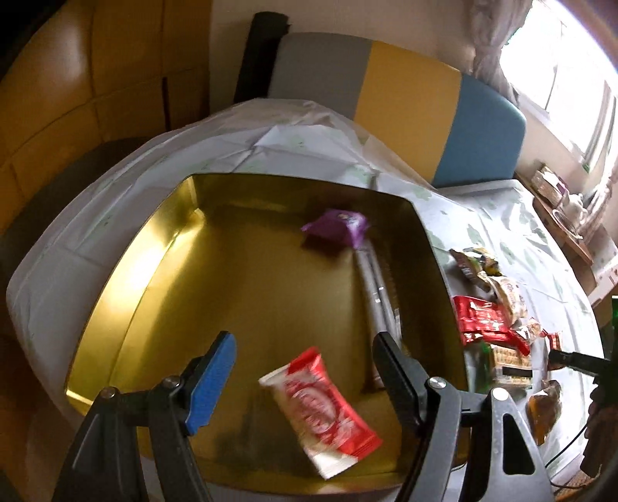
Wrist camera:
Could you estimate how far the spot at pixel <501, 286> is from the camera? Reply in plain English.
Close to 234 millimeters.
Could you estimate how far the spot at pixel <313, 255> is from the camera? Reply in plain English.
Close to 247 millimeters.
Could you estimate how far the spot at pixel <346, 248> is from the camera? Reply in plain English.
Close to 258 millimeters.
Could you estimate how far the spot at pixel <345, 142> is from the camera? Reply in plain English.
Close to 570 millimeters.
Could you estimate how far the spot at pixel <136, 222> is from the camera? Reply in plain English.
Close to 260 millimeters.
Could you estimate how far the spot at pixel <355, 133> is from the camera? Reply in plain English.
Close to 760 millimeters.
